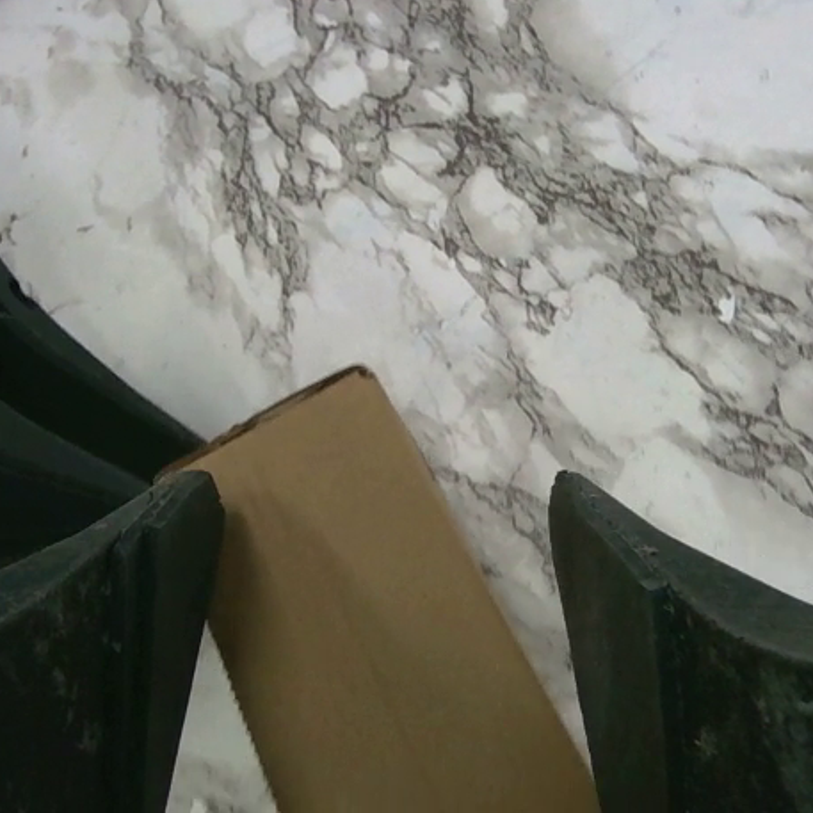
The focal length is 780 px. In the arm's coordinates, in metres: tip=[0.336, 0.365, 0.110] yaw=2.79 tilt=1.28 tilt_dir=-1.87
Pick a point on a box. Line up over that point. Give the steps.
Box: at (362, 598)
Where the gripper would land: (381, 488)
Offset right in the picture ≈ -0.003 m
Offset up in the picture ≈ -0.020 m
Picture right, in the arm's axes = (cos(yaw), sin(yaw)) = (cos(2.79), sin(2.79)) = (-0.939, 0.344)
Picture up, in the arm's axes = (-sin(yaw), cos(yaw)) = (-0.344, -0.939)
Move = offset right * picture right + offset up * picture up = -0.003 * (-0.939, 0.344) + (-0.020) * (-0.344, -0.939) = (0.010, 0.018) m
Target = tip + move = (0.336, 0.365) + (0.010, 0.018) = (0.346, 0.383) m
Length of the move = sqrt(0.010^2 + 0.018^2) = 0.021 m
Lined up before moving (within 0.02 m)? 0.021 >= 0.02, so no
